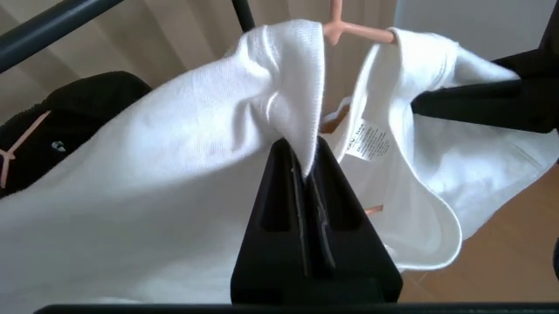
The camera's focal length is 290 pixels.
Taking pixel (123,44) as the closer one, how much farther is pixel (546,220) in cm? No need to be exact. Number only.
Answer:
46
Depth ordering question: pixel (482,48) in front of pixel (529,32) relative to the camera?
Answer:
No.
distance from camera to pixel (148,62) in cm? No need to be exact. Number only.
Answer:
73
